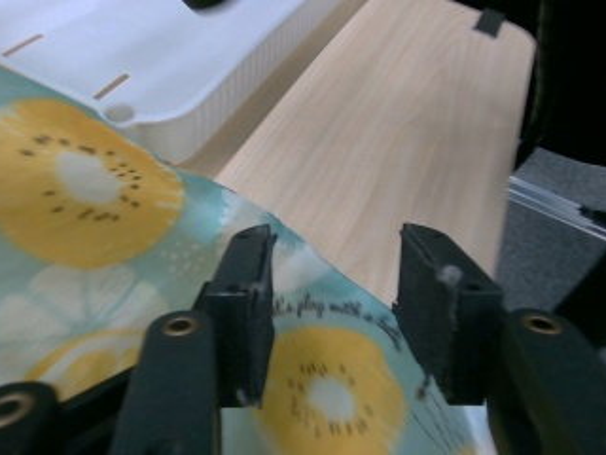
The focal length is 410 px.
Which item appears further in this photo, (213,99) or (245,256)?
(213,99)

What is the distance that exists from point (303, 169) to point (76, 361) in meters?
0.16

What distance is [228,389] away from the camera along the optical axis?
0.07m

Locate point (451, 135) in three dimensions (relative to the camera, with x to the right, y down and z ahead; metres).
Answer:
(0.099, -0.061, 0.274)

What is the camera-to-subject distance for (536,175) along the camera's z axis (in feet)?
5.02

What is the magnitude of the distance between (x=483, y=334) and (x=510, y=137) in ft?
0.83

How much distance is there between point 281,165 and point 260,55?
0.211 feet

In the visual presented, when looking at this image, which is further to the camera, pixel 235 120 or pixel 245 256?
pixel 235 120

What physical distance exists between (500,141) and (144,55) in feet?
0.80

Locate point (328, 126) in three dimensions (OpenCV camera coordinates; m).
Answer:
(0.016, -0.063, 0.255)

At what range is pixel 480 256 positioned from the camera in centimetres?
21.6

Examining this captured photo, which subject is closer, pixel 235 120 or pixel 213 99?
pixel 213 99

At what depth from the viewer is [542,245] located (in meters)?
1.33

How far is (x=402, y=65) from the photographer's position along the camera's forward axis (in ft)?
1.03

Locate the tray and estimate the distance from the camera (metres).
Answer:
[190, 57], 0.271 metres

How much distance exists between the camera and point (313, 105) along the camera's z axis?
0.26 m

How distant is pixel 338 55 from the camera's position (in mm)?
304

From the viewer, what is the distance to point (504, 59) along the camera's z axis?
354 mm
